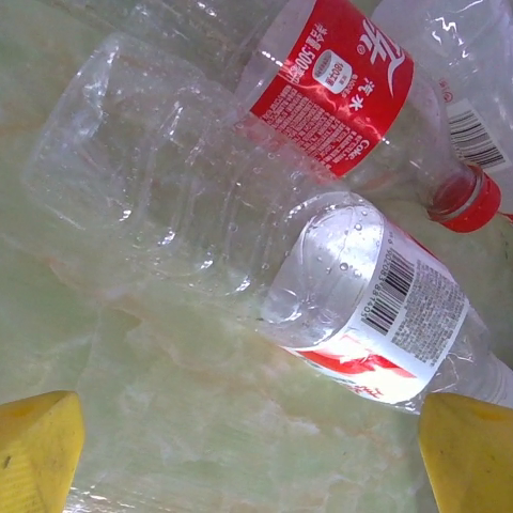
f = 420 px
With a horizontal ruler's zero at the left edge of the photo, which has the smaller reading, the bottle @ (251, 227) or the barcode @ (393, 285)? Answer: The bottle
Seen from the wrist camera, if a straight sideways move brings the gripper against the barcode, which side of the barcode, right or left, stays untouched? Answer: Right
